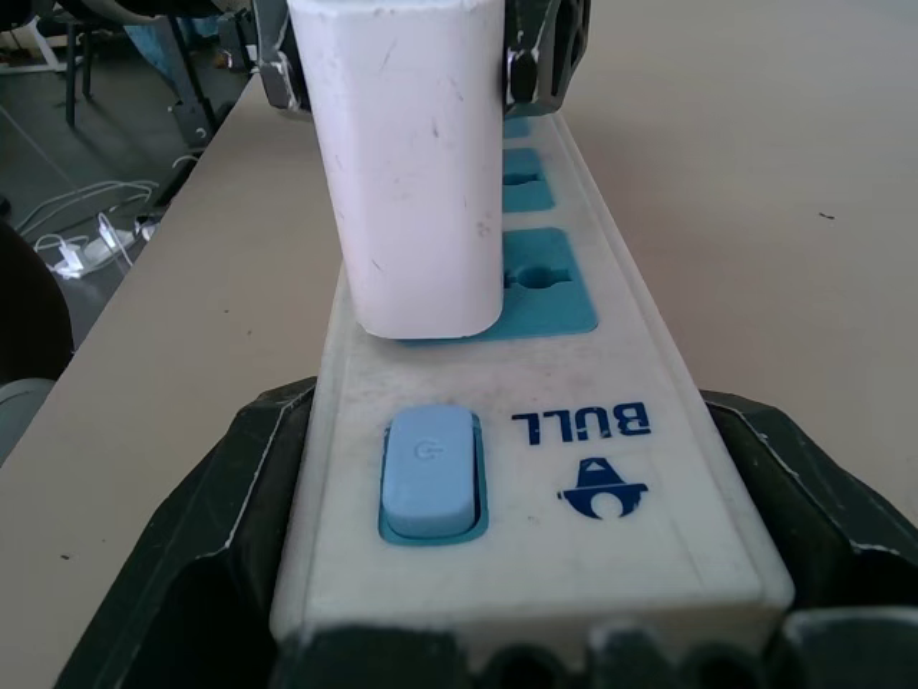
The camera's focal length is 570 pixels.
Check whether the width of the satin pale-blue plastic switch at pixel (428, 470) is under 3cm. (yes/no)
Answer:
Yes.
